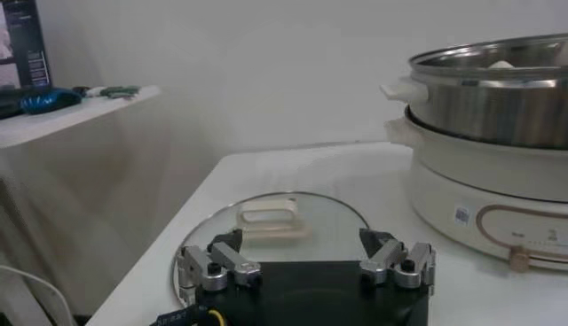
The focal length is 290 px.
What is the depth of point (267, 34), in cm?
65.7
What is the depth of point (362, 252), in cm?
38.2
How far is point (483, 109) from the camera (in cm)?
28.0
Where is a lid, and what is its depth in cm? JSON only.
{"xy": [300, 227], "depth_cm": 39.8}
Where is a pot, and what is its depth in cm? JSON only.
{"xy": [484, 90], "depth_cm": 27.4}
